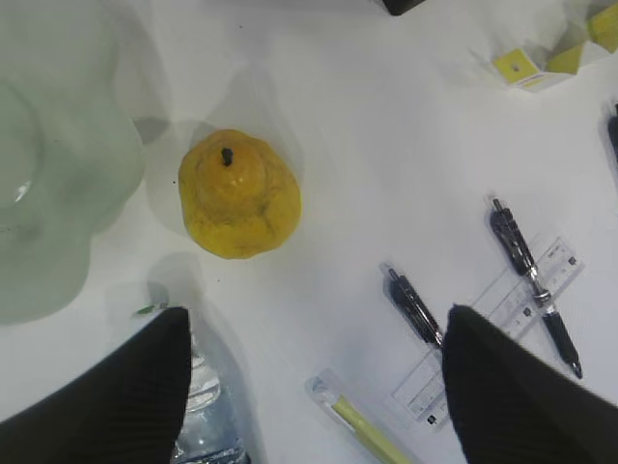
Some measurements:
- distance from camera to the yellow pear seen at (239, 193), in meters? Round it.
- About 0.23 meters
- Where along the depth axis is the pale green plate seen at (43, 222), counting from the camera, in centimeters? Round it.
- About 28 centimeters
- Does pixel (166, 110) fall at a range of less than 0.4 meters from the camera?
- Yes
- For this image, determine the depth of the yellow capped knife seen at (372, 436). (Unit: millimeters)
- About 316 millimeters
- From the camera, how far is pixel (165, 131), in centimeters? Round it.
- About 30 centimeters
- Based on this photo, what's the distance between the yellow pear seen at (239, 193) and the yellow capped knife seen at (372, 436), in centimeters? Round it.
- About 20 centimeters
